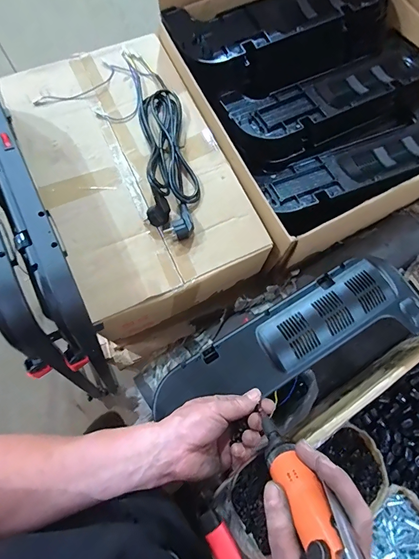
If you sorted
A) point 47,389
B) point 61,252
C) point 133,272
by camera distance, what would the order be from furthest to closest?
point 47,389, point 133,272, point 61,252

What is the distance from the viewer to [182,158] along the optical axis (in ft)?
2.14

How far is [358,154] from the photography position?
72.5 centimetres

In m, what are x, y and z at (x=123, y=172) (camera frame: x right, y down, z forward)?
(-0.158, -0.197, 0.641)

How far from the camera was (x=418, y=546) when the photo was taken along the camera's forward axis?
64.9cm

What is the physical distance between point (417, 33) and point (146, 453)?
3.289 ft

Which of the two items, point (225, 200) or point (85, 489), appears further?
point (225, 200)

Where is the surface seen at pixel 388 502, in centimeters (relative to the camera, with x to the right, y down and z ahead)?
(33.7, 41.8, 66.8)

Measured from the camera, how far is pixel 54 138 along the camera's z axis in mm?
649

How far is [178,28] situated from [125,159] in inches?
12.56

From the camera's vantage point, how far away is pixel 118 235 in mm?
605

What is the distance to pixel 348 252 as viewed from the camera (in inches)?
26.85

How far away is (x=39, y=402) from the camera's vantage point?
1.30m

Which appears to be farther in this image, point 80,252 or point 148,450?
point 80,252

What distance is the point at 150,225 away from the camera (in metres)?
0.62

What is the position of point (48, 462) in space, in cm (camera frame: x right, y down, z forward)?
(-17.2, 19.5, 38.5)

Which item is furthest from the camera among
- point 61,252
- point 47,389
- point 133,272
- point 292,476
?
point 47,389

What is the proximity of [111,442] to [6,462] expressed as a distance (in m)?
0.10

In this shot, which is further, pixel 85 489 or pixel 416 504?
pixel 416 504

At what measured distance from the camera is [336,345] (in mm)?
571

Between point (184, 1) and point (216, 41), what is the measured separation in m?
0.11

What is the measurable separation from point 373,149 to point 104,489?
2.498 ft

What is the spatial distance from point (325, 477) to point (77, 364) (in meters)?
0.45
